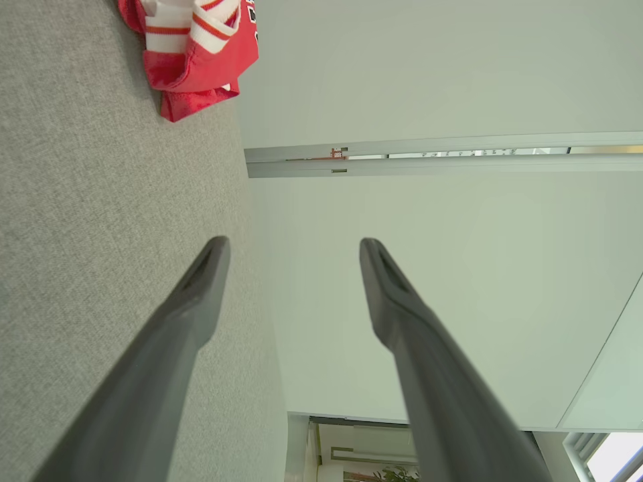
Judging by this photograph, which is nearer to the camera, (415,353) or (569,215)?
(415,353)

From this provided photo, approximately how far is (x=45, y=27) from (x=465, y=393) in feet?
0.64

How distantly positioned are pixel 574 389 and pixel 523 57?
94.9 cm

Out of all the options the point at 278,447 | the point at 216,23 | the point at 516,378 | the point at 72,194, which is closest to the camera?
the point at 72,194

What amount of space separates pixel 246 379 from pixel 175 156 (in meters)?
0.28

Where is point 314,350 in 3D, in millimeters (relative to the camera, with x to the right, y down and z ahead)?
(-23, 343, 1038)

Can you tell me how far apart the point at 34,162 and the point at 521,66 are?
744 mm

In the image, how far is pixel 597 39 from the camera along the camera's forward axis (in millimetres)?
581

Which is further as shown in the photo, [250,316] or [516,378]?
[516,378]

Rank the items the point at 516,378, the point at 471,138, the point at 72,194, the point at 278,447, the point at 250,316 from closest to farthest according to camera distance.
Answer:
the point at 72,194 → the point at 250,316 → the point at 278,447 → the point at 471,138 → the point at 516,378

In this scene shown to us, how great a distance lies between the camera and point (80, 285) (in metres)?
0.14

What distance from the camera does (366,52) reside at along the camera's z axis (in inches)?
24.25

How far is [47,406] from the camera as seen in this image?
0.13 metres

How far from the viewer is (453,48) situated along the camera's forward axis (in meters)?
0.61

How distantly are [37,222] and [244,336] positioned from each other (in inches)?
10.99

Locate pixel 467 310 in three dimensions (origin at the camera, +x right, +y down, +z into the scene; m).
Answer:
(0.382, 0.184, 0.915)

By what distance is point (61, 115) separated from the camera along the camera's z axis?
0.427ft

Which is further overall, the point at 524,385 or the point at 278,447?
the point at 524,385

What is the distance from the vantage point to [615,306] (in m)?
0.88

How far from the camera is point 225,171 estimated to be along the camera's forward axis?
0.31m

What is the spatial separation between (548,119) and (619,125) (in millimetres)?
132

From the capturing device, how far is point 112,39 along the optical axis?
0.515 ft

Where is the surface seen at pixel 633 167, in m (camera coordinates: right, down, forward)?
(0.618, -0.146, 0.690)
